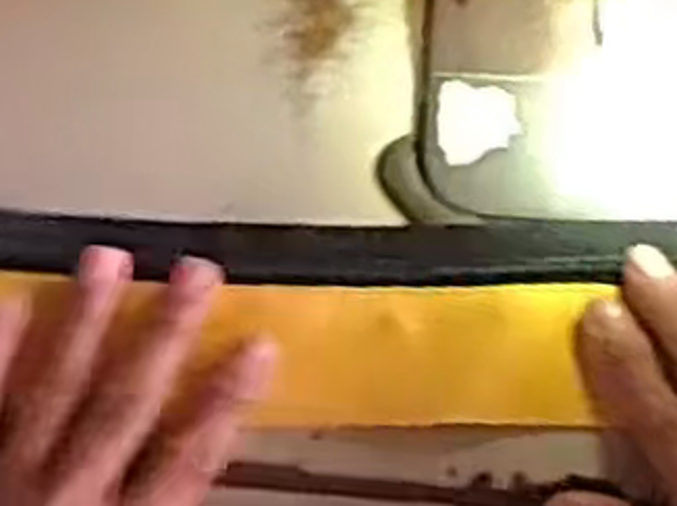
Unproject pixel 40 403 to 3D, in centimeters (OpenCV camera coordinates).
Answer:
(-9.5, 4.8, 44.8)

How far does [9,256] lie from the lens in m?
0.47

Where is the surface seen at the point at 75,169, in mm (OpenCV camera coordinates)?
(-91, -29, 485)

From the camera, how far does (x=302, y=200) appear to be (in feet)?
1.57

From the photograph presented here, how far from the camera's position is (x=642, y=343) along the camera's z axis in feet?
1.47

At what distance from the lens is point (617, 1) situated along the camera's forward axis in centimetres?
49.5

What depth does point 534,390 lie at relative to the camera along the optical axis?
454 mm

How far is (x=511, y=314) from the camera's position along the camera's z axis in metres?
0.46

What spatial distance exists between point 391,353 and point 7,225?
0.453 feet

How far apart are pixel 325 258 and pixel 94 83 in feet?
0.35

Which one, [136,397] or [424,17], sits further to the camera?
[424,17]

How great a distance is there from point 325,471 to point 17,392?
0.10 meters

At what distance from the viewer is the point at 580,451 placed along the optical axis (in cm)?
45.0

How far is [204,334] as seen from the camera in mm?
458

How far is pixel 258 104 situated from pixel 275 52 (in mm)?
21

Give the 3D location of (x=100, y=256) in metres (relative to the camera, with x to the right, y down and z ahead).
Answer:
(-0.080, 0.001, 0.469)

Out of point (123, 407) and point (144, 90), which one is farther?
point (144, 90)

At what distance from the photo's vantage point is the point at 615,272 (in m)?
0.46

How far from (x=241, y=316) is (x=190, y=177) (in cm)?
5.4

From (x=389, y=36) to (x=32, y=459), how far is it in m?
0.19
